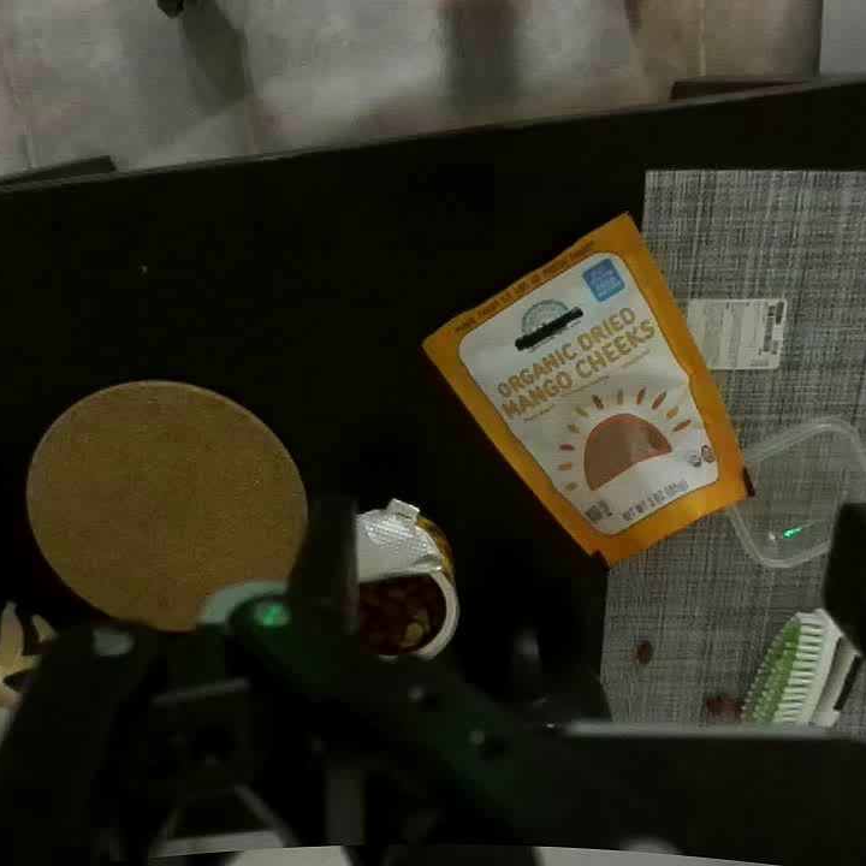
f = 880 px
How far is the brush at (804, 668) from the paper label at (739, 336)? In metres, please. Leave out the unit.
0.236

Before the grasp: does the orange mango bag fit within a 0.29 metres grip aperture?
Yes

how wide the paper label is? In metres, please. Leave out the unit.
0.057

